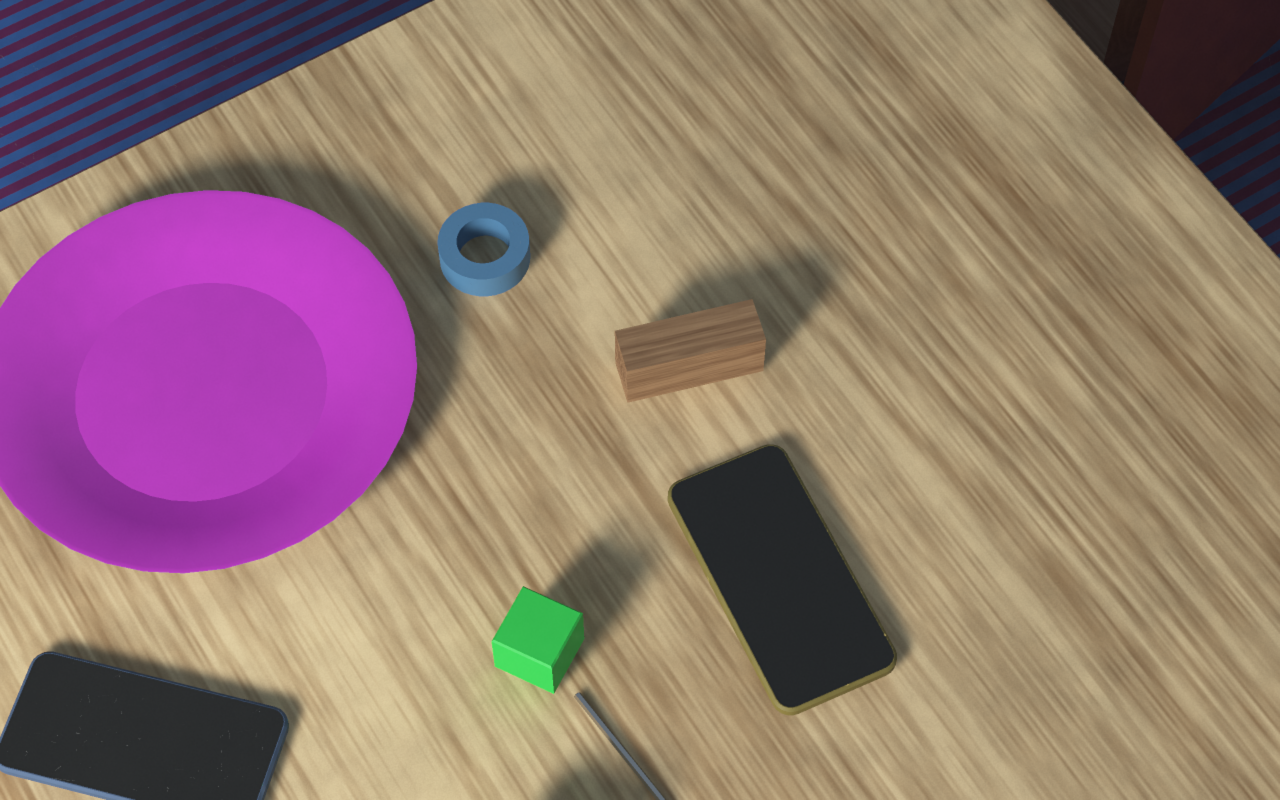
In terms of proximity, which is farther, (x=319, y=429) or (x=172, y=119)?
(x=172, y=119)

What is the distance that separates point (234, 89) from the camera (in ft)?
7.55

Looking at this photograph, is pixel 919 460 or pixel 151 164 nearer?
pixel 919 460

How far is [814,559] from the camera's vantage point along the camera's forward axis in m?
1.35

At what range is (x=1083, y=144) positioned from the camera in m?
1.50

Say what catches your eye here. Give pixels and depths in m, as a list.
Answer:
- block (538, 639): 1.297 m

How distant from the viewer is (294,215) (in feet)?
4.75

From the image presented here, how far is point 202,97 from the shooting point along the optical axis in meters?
2.30

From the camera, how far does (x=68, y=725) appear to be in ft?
4.28

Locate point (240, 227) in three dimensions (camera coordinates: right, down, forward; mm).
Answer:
(-239, -103, 1451)

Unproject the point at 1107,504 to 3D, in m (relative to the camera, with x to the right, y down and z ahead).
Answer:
(0.265, 0.059, 1.377)

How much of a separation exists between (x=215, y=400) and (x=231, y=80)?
3.155 ft

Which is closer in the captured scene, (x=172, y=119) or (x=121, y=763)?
(x=121, y=763)

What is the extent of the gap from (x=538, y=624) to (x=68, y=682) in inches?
10.15

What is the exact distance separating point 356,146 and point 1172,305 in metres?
0.51

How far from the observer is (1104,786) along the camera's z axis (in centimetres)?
129.4

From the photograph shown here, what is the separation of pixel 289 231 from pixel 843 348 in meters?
0.34

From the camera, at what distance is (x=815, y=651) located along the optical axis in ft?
4.34
